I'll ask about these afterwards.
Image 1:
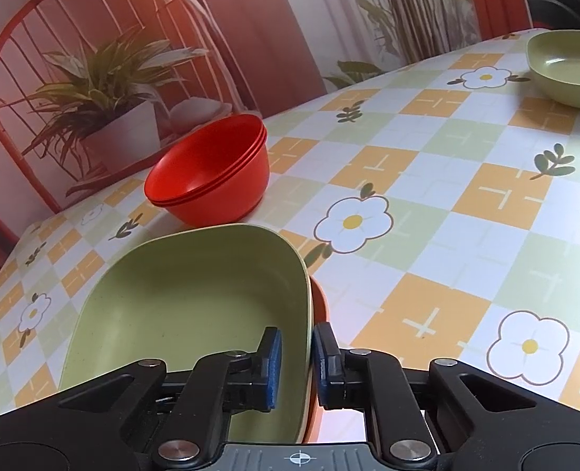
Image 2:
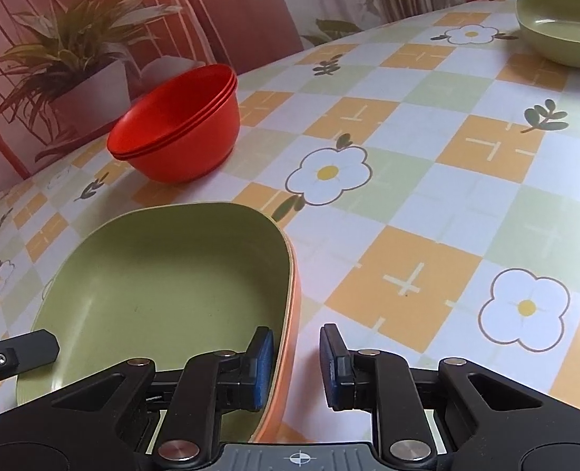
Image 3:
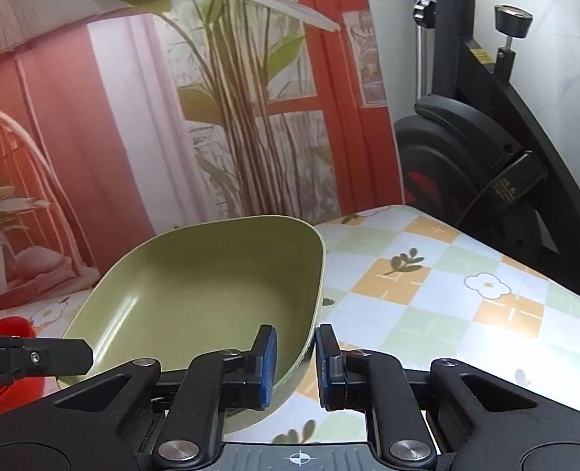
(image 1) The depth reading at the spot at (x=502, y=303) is 0.19 m.
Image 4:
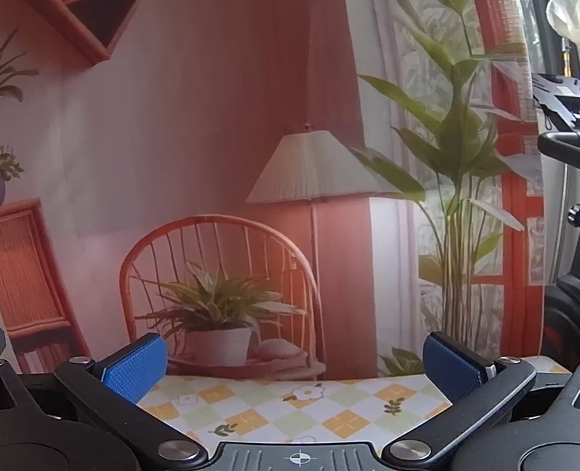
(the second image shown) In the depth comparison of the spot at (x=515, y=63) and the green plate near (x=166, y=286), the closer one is the green plate near (x=166, y=286).
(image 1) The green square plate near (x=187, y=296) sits 0.21 m from the camera.
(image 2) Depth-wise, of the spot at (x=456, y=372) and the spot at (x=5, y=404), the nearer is the spot at (x=456, y=372).
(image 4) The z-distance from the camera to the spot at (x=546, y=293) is 0.86 m.
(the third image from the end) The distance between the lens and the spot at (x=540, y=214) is 0.18 m.
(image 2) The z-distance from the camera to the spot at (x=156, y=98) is 0.34 m.
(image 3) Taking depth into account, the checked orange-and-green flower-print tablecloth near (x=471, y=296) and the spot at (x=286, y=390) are 0.24 m apart.
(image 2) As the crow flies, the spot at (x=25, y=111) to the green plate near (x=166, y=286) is 0.55 m.
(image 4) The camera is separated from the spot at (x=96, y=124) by 0.69 m.
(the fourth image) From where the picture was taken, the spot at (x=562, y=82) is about 0.74 m away.
